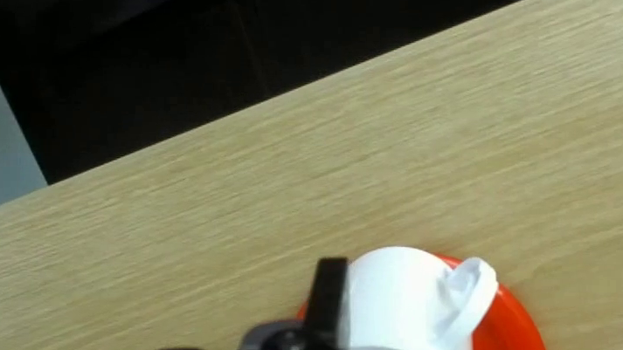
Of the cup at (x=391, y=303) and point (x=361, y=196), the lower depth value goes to the cup at (x=391, y=303).
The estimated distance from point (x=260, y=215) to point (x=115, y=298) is 0.096 metres.
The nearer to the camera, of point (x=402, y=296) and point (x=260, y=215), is point (x=402, y=296).
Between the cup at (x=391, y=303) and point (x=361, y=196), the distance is 0.086 metres.
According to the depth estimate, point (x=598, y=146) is 0.281 metres from the camera.
